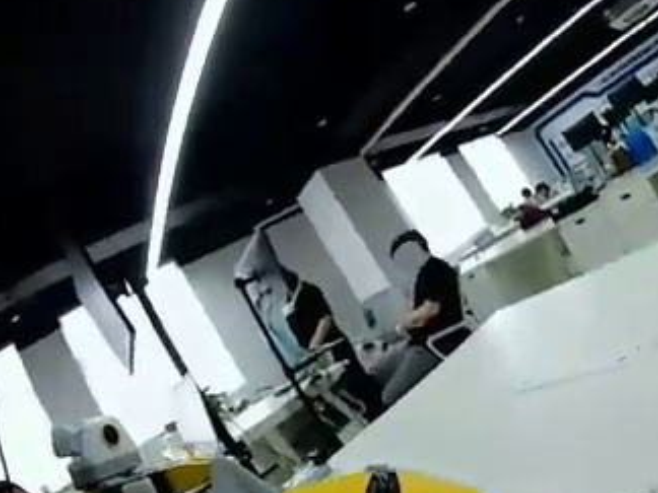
Input: How much depth separates pixel (269, 1) from pixel (220, 220)? I need it in meters.
Output: 2.48
Input: depth from camera for pixel (606, 301)
I need it in meters.
Output: 0.79
Input: Estimate the distance between the camera and pixel (642, 467). I need it in meters.
Output: 0.30
Input: What depth does the camera see pixel (208, 270) at? I need it in meters.
Output: 4.99
Input: Is the gap between the camera and pixel (626, 185) smaller than 1.3m? (Y/N)
Output: N.
Input: Please compute the straight-line distance between pixel (224, 339) and pixel (626, 185). I need it in meters.
Output: 4.19
Input: How much is the distance from pixel (606, 301) to pixel (220, 220)? I need it in meters.
Output: 4.49
